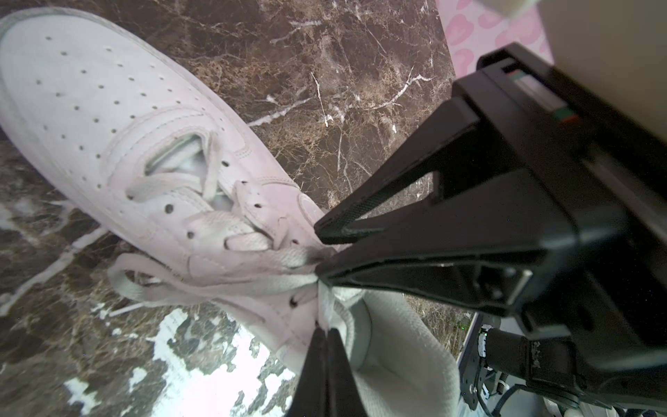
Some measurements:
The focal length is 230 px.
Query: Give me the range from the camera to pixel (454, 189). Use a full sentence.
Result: The camera depth at pixel (454, 189) is 10.3 centimetres.
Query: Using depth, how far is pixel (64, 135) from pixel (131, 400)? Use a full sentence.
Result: Pixel (64, 135) and pixel (131, 400) are 14.2 centimetres apart.
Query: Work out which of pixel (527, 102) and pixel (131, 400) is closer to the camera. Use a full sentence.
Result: The nearer to the camera, of pixel (527, 102) and pixel (131, 400), is pixel (527, 102).
